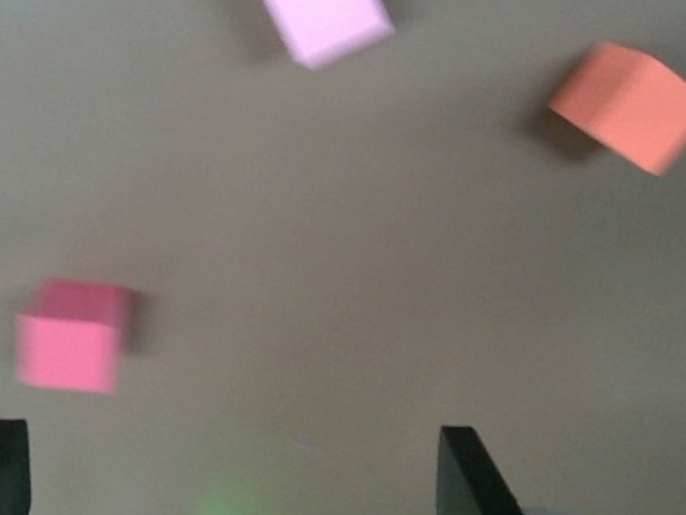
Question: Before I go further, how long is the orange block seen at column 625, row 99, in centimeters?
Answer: 8.8 centimeters

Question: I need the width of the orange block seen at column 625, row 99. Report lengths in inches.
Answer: 2.4 inches

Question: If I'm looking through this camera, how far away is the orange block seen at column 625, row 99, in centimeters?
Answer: 45.2 centimeters

